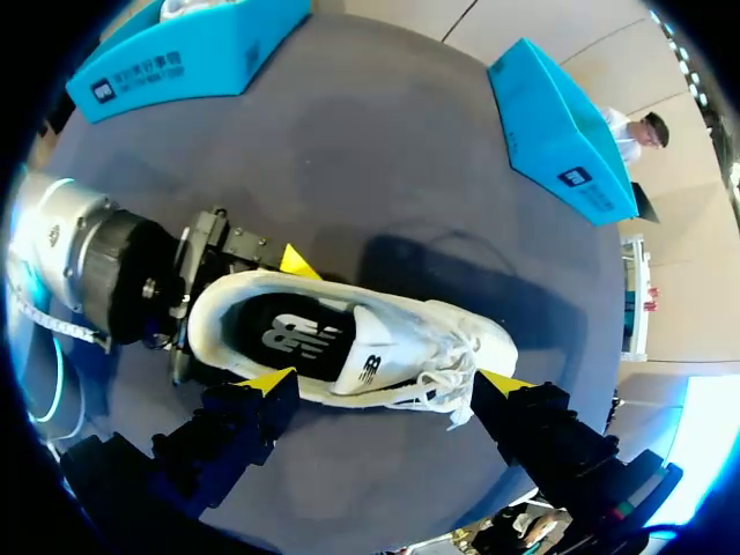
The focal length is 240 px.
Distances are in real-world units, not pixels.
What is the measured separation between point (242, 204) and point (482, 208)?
284mm

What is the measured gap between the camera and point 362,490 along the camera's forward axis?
0.695 ft

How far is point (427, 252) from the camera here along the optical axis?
25.9cm

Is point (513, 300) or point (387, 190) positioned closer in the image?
point (387, 190)

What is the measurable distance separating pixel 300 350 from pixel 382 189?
180mm

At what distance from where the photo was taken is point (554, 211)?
1.186 feet

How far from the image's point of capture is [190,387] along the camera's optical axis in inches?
6.46

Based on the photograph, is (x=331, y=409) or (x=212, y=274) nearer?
(x=212, y=274)

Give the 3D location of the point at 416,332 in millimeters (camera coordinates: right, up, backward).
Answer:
(19, -30, -149)

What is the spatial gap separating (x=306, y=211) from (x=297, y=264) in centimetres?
7.5

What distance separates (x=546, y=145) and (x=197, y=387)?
51.9 centimetres

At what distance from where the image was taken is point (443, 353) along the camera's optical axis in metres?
0.159

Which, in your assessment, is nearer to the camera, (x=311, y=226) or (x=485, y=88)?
(x=311, y=226)

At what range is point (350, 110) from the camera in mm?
241

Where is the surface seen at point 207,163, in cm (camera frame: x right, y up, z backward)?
(-19.0, 12.8, -18.2)

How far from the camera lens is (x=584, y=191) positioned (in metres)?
0.323

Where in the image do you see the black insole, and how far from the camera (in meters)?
(283, 335), 0.168 meters

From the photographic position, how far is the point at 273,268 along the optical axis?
0.162 m
